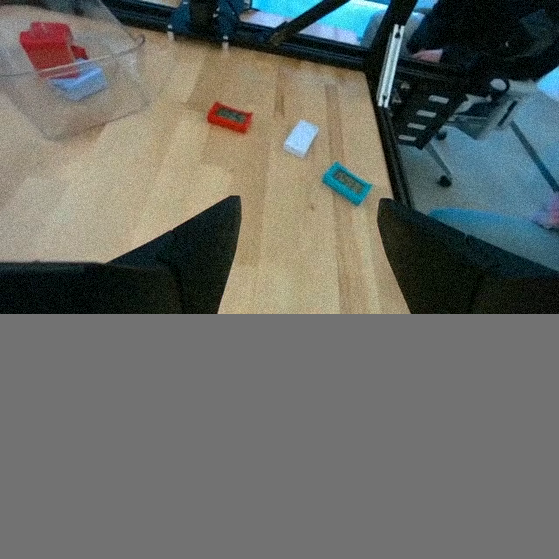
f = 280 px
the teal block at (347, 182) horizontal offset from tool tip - right: 8.1 cm
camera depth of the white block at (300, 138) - 43.4 cm
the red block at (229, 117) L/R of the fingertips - left
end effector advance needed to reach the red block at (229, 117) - 33.5 cm
